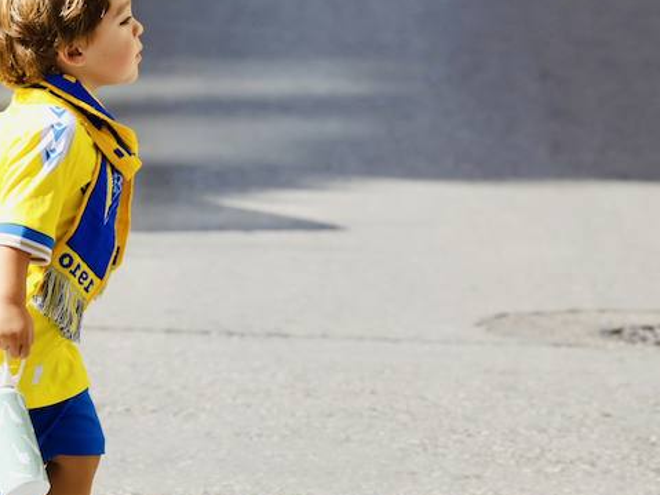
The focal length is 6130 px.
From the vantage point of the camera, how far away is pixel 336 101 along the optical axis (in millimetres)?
21172

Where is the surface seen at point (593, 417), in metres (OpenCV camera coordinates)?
(0.56, 0.36, 13.00)

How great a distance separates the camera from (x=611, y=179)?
1878cm

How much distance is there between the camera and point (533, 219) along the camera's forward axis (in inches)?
691

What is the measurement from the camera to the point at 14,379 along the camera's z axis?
9363 millimetres

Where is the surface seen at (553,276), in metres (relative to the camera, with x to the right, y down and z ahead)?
(0.59, 0.08, 16.11)

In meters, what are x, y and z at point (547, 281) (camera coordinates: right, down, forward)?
(0.57, 0.09, 15.97)

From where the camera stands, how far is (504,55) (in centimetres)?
2337

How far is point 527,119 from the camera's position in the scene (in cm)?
2077

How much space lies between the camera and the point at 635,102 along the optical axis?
846 inches

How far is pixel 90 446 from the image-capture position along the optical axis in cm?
957

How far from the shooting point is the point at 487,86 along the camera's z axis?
72.3 feet
